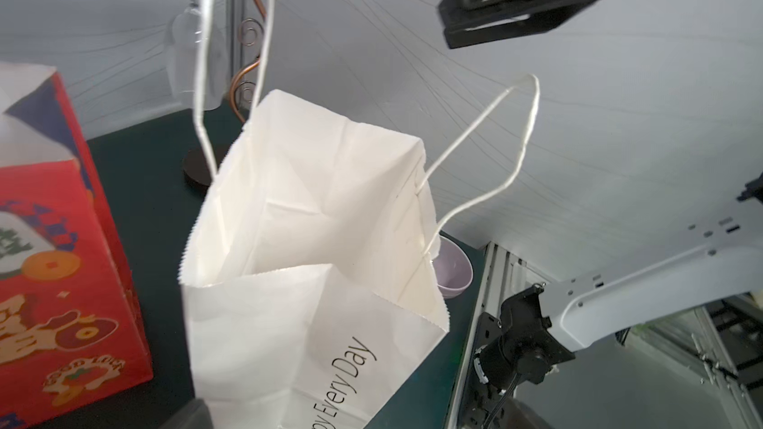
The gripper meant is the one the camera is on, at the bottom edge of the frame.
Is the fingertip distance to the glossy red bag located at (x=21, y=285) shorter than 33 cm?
Yes.
